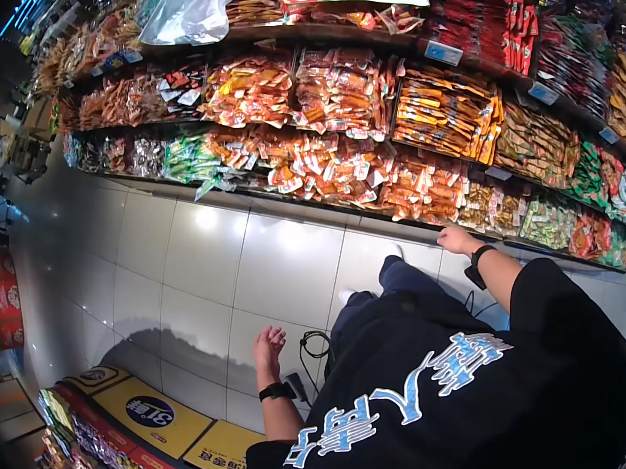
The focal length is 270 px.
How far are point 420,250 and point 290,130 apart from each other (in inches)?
40.81

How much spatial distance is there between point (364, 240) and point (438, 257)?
476 mm

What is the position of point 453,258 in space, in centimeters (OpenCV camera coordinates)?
(86.0, 15.3, 146.6)

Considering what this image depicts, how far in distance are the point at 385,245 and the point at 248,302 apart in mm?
911

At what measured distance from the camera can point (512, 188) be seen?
783mm

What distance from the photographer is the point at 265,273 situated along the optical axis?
1.802 m

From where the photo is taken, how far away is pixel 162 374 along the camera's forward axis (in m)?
1.589

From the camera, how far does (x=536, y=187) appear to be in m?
0.749

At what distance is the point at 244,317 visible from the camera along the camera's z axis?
1587mm

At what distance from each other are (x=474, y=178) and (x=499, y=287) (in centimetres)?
54.2

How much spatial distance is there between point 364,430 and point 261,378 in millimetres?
383

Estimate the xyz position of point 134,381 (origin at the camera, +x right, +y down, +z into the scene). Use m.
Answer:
(-1.524, 1.184, 1.558)

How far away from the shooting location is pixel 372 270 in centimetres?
142.2

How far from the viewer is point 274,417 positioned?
44.4 cm

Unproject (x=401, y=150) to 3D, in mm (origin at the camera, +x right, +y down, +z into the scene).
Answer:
(290, -282, 814)

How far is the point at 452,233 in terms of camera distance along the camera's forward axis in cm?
61.0

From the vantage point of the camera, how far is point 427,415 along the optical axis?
17.5cm
